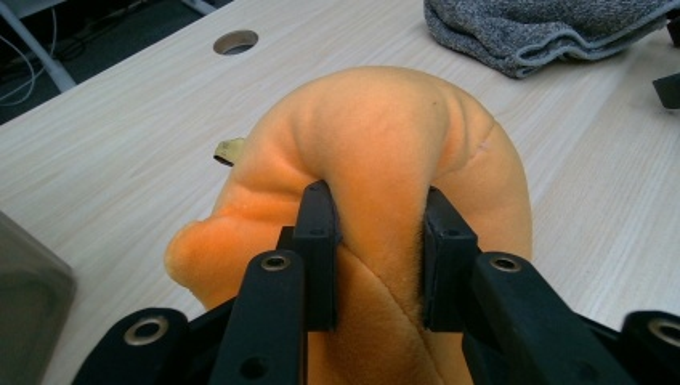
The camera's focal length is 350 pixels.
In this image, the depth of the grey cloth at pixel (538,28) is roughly 28 cm.
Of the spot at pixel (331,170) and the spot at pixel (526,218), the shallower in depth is the spot at pixel (331,170).
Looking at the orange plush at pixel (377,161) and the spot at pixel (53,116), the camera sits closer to the orange plush at pixel (377,161).
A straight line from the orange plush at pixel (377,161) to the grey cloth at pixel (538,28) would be 27 cm long.
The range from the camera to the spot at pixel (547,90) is 28 cm.
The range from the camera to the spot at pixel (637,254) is 19 cm.
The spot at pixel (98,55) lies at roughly 166 cm from the camera.
